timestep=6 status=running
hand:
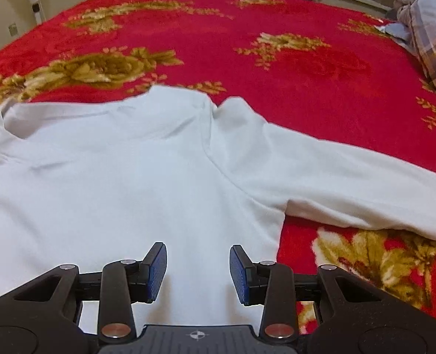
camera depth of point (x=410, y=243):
0.234 m.
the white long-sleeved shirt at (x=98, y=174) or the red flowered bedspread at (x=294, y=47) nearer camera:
The white long-sleeved shirt.
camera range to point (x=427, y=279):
0.204 m.
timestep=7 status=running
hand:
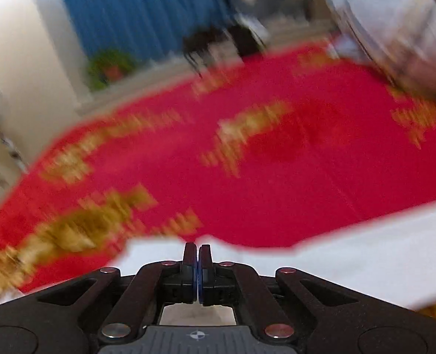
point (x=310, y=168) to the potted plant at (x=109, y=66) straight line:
2.048 m.
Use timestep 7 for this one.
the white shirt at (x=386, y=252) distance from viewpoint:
0.252 m.
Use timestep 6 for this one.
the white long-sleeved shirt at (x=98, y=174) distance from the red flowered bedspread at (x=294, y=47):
0.554 m.
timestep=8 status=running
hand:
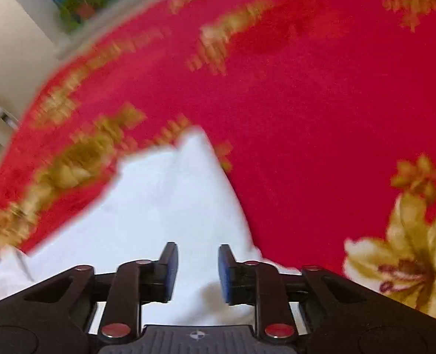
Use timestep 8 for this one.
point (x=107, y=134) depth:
0.486 m.
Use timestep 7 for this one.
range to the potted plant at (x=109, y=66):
1.993 m.
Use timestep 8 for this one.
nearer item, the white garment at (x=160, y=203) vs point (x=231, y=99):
The white garment at (x=160, y=203).
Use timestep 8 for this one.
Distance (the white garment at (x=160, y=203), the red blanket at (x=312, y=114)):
0.196 m.
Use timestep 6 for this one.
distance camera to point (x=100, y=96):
0.390 m.
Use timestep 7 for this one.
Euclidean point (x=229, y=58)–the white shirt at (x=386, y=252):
1.781 m.
